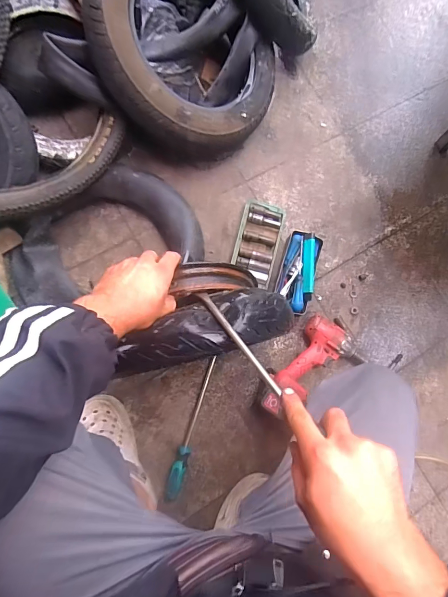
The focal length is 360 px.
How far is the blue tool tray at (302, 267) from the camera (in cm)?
85.9
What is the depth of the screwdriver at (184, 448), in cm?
79.2
